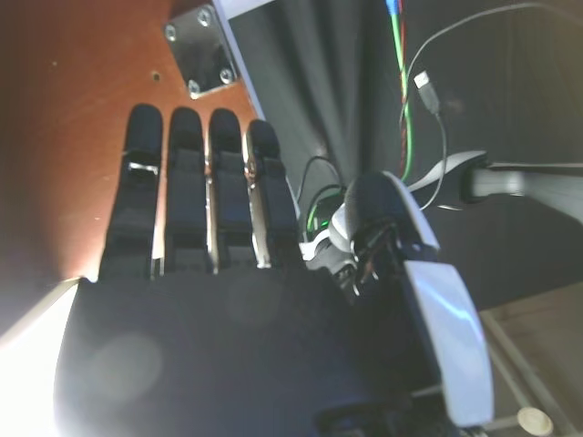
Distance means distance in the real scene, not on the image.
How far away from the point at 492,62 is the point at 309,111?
0.452 meters

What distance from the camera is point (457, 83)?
2.225 feet

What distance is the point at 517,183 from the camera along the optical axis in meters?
0.417

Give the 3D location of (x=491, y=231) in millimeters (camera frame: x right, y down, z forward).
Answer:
(606, -9, 866)

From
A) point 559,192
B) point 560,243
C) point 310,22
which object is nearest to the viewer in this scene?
point 559,192

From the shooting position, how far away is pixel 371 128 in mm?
733

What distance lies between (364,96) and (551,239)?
74.3 centimetres

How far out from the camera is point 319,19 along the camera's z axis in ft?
2.072

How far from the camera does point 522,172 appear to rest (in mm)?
413

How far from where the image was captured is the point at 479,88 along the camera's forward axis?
683mm

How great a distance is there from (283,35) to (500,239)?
846mm

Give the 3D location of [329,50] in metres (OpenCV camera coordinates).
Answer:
(0.084, -0.426, 0.658)

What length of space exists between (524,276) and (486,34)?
0.746 meters

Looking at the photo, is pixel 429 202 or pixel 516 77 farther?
pixel 516 77

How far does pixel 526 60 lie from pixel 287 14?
58.2 cm

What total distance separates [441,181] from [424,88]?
14.6 cm

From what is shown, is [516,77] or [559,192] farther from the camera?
[516,77]

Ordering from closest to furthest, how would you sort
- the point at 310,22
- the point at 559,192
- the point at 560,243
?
1. the point at 559,192
2. the point at 310,22
3. the point at 560,243

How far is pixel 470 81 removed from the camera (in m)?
0.677

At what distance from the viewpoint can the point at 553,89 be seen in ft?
2.247

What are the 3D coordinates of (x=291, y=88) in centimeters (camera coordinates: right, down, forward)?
(-0.3, -35.1, 69.2)

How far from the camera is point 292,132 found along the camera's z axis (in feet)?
2.383
